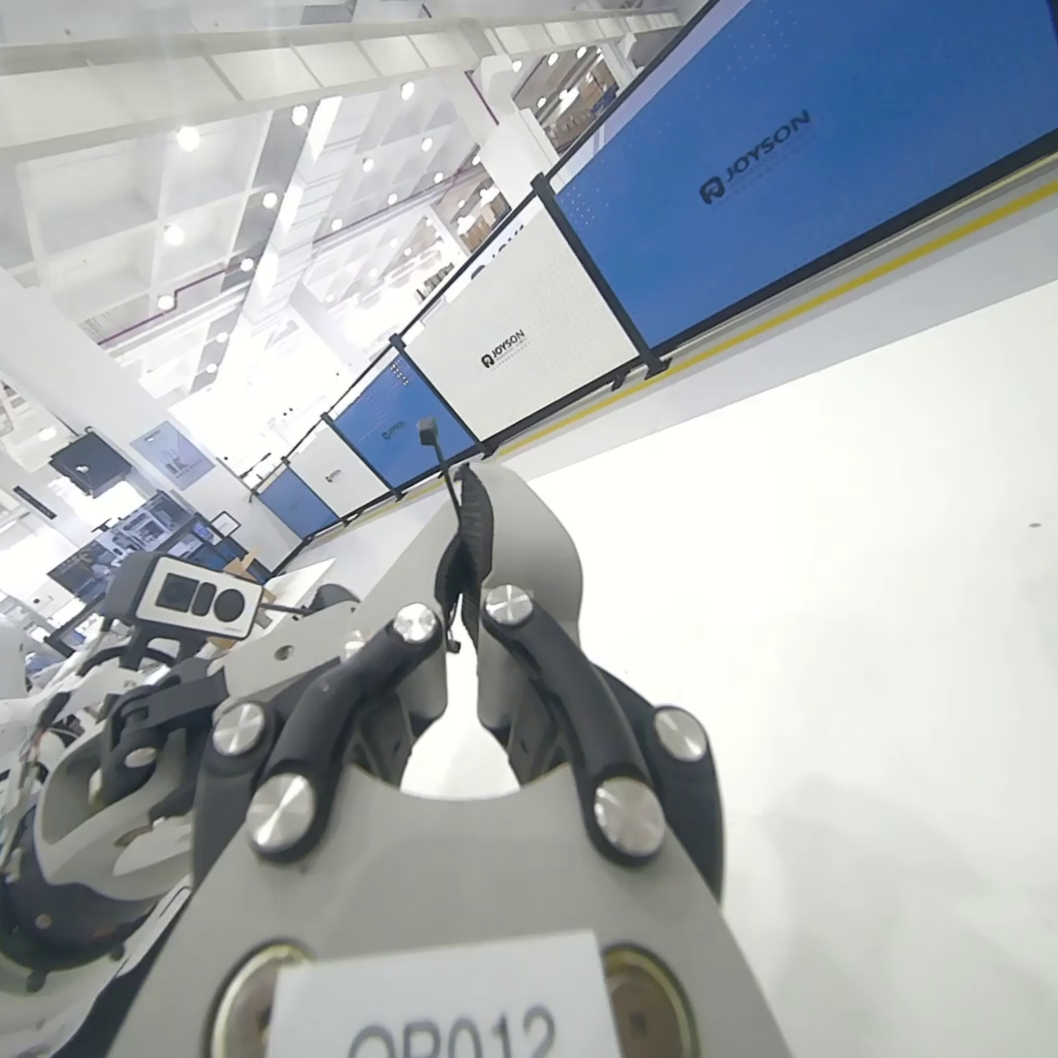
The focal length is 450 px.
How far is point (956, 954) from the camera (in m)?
0.131
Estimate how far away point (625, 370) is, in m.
2.597
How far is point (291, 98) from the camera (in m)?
3.246
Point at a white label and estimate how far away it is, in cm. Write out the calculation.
Position in the image: (532, 997)
Opposite edges: (276, 994), (606, 994)
Span in the image = 606 - 276 = 330 px
Physical span: about 3.3 cm
Distance = focal length * physical span / span in the image = 450 * 3.3 / 330 = 4.5 cm
